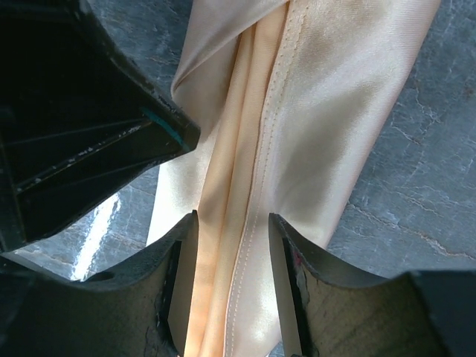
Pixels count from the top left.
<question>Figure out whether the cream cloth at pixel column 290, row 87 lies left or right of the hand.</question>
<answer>right</answer>
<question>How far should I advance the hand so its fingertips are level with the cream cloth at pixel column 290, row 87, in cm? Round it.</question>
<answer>roughly 3 centimeters</answer>
